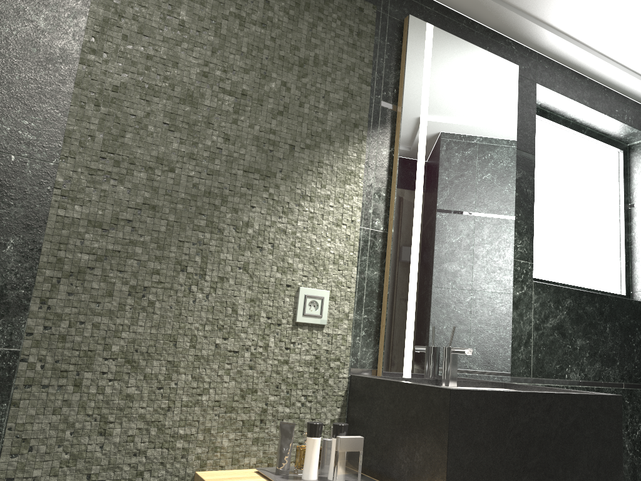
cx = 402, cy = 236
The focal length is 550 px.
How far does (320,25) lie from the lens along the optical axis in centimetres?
224

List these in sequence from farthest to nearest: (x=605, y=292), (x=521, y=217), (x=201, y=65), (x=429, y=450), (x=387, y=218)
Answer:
(x=605, y=292) > (x=521, y=217) > (x=387, y=218) > (x=201, y=65) > (x=429, y=450)

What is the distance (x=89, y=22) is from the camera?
1.76 m

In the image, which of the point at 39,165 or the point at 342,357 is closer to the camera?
the point at 39,165

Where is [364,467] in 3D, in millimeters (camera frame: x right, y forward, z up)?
(-132, 1887, -797)

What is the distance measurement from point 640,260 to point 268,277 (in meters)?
2.45

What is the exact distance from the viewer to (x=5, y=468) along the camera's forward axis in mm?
1483

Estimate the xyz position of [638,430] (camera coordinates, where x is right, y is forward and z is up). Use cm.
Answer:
(129, 299, -106)

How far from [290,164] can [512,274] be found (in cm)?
116

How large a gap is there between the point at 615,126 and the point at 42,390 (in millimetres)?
3178

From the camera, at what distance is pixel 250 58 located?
6.71 feet

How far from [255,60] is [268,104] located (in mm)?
173

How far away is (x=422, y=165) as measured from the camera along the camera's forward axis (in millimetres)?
2368

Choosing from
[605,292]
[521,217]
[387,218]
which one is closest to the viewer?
[387,218]

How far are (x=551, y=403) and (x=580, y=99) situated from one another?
77.0 inches

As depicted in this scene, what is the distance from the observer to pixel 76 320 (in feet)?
5.32

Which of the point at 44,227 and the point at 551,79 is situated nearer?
the point at 44,227

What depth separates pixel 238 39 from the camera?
6.67 ft

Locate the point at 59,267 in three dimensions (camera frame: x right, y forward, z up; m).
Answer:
(-1.01, 1.62, -0.09)

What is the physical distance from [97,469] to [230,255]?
74cm

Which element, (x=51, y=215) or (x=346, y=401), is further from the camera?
(x=346, y=401)

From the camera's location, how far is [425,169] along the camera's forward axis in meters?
2.37

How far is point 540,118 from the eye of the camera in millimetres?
3212
